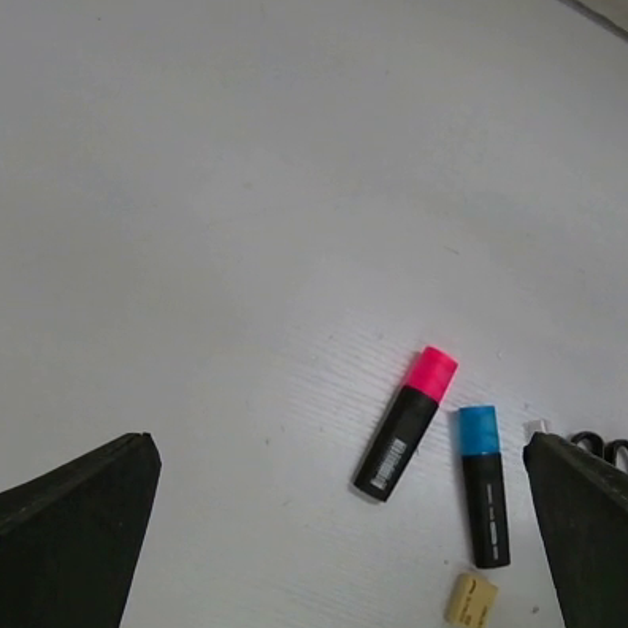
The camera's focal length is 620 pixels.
Could a small rightward step, from the camera's view, help line the gripper up with the yellowish eraser?
Answer: yes
Turn the image upside down: which of the blue-capped highlighter at pixel (479, 432) or the yellowish eraser would now appear higher?
Answer: the yellowish eraser
